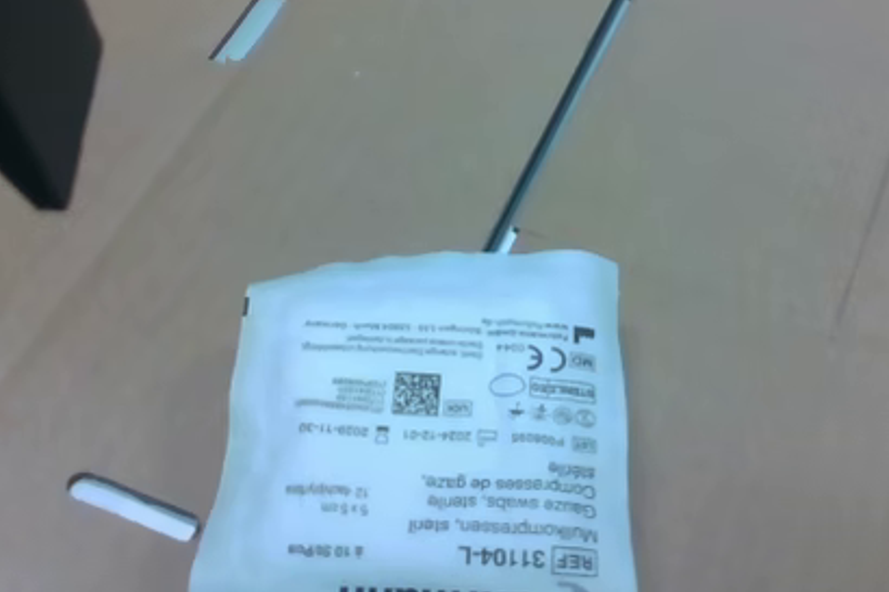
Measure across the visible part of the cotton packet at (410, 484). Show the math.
Physical size: about 6.9 cm
Endpoints: (220, 484), (627, 484)
Size in pixels = 627 - 220 = 407 px
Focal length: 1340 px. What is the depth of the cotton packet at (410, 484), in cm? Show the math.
Distance = focal length * physical size / size in pixels = 1340 * 6.9 / 407 = 22.7 cm
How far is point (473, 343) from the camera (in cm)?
24.2
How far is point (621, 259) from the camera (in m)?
0.291
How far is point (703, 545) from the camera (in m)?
0.249
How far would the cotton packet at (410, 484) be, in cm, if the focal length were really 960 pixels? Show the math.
Distance = focal length * physical size / size in pixels = 960 * 6.9 / 407 = 16.3 cm
